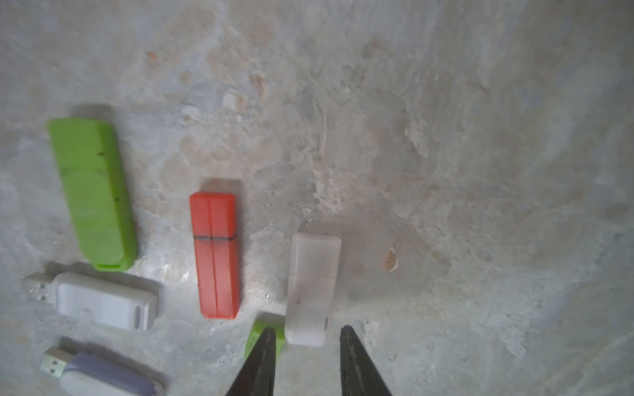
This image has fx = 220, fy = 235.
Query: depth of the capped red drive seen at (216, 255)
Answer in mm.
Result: Roughly 96 mm.
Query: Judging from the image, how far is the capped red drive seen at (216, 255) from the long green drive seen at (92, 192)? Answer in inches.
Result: About 2.1 in.
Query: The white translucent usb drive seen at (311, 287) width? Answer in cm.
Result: Somewhere near 2.1 cm.
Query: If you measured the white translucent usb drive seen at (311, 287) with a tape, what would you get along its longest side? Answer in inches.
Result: That's around 2.1 in.
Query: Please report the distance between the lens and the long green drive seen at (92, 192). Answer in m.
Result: Its depth is about 0.089 m.
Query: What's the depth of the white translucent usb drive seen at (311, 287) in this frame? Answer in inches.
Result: Its depth is about 4.0 in.
